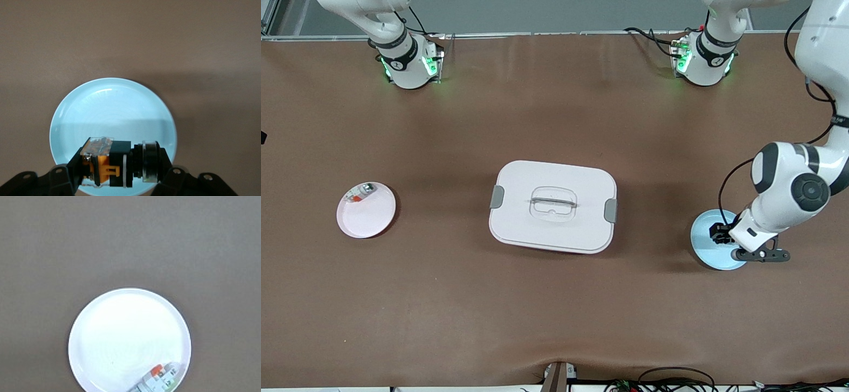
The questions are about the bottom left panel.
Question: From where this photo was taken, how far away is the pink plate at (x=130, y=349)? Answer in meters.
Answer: 0.638 m

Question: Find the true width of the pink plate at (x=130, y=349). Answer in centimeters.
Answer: 18.3 cm

